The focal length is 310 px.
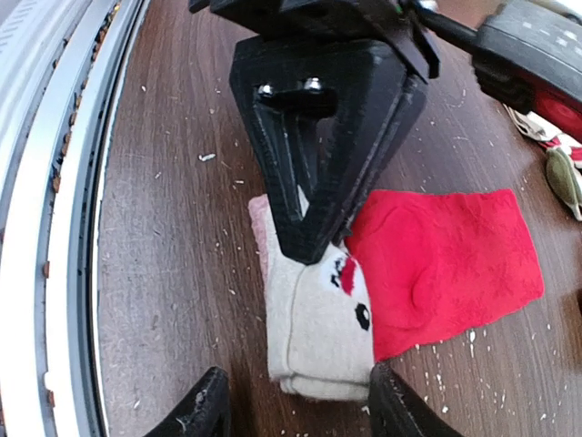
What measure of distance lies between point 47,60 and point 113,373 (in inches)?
8.04

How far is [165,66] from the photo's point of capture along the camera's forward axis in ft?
0.556

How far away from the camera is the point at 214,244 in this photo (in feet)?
0.432

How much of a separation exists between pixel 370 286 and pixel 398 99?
3.07 inches

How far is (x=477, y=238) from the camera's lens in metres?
0.170

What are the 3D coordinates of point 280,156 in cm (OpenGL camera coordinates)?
(-0.5, 2.2, -11.3)

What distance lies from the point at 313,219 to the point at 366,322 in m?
0.041

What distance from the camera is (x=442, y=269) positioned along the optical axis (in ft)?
0.487

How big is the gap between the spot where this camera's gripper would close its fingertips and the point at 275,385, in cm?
2.7

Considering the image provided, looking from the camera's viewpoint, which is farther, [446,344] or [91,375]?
[446,344]

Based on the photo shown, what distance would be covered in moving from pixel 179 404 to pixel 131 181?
0.344 ft

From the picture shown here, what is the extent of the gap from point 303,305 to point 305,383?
1.04 inches

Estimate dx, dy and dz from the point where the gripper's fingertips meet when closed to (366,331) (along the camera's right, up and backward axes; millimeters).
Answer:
(23, 15, -8)

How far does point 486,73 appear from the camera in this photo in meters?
0.070

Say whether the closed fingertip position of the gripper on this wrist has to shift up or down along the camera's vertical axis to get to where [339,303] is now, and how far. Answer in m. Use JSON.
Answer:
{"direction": "up", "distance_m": 0.025}

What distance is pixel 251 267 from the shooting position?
0.433ft

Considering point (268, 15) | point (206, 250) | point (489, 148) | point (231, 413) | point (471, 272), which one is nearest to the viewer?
point (268, 15)

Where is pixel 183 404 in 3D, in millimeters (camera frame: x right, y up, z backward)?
(-29, -49, -67)

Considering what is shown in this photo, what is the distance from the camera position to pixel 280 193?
0.111 metres

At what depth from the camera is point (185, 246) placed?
0.419 feet

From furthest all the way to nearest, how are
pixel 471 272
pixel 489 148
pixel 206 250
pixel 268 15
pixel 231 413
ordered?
1. pixel 489 148
2. pixel 471 272
3. pixel 206 250
4. pixel 231 413
5. pixel 268 15

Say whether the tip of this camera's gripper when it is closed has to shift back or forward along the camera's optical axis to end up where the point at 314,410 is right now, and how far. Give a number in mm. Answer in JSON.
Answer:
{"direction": "forward", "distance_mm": 20}

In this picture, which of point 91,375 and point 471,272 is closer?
point 91,375

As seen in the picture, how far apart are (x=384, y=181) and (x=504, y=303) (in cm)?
11.0

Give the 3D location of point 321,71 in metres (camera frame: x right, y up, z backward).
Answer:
(0.008, 0.045, -0.088)

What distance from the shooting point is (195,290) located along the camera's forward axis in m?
0.121

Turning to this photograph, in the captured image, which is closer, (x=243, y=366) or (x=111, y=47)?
(x=243, y=366)
